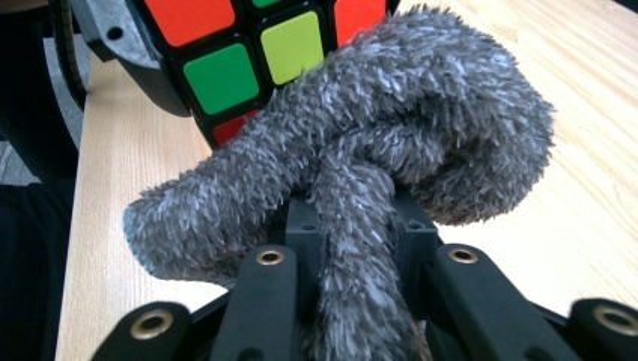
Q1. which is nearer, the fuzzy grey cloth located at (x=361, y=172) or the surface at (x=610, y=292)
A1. Looks like the fuzzy grey cloth located at (x=361, y=172).

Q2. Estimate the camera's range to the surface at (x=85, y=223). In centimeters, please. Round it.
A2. The camera is 20 centimeters from the surface at (x=85, y=223).

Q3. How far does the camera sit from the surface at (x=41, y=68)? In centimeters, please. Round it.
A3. Close to 35 centimeters.

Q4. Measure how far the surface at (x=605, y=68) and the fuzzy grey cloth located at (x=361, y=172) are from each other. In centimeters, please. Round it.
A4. My estimate is 37 centimeters.

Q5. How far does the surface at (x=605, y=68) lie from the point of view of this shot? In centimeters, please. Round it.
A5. About 32 centimeters.

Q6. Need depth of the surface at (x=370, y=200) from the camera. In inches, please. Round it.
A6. Maybe 3 inches.

